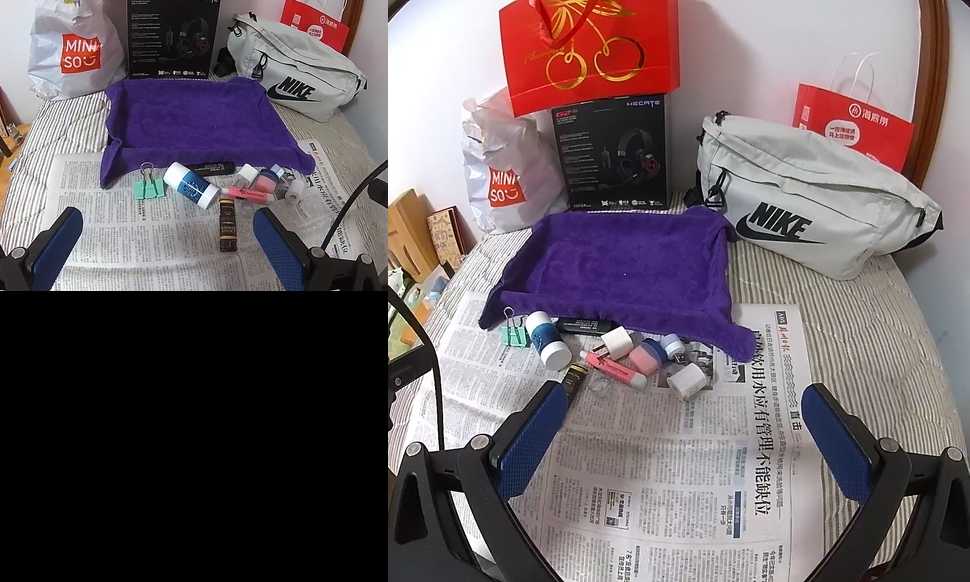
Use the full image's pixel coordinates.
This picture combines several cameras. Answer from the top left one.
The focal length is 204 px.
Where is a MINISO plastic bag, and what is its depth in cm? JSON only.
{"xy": [69, 46], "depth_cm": 33.9}
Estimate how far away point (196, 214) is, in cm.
27.3
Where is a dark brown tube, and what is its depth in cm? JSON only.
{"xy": [227, 225], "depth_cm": 25.2}
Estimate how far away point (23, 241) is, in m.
0.221
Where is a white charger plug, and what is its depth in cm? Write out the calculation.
Pixel: (245, 175)
Endpoints: (237, 186), (253, 166)
Apparent size = √((253 - 237)² + (186 - 166)²) = 26 px
Physical size ≈ 3.9 cm
Distance = focal length · physical size / apparent size = 204 · 3.9 / 26 = 30.6 cm
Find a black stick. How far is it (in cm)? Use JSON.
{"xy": [212, 167], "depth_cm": 31.4}
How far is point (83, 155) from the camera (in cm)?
33.0
